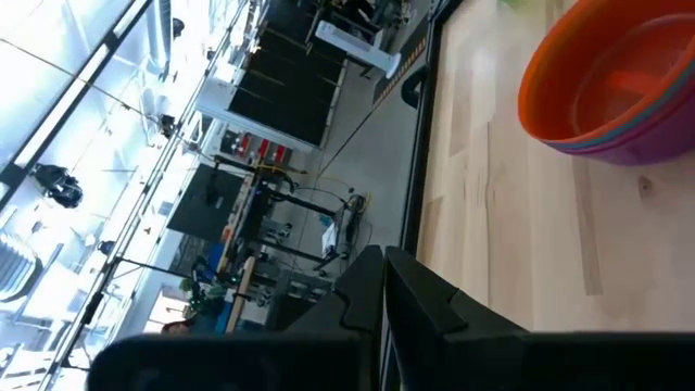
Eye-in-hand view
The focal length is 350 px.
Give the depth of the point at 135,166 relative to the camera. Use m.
4.48

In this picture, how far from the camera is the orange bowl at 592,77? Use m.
0.27

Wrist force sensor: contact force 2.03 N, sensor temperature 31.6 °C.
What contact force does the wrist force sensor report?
2.03 N

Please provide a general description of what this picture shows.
The picture shows a sideways view of a cluttered indoor workspace, with colourful stacked bowls on a light wooden tabletop at the right and a black gripper at the bottom.

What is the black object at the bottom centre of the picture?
It is the gripper on which the camera is mounted.

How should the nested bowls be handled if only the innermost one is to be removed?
Grip the rim of the innermost bowl and lift it gently while keeping the outer bowls steady.

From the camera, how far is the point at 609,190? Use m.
0.26

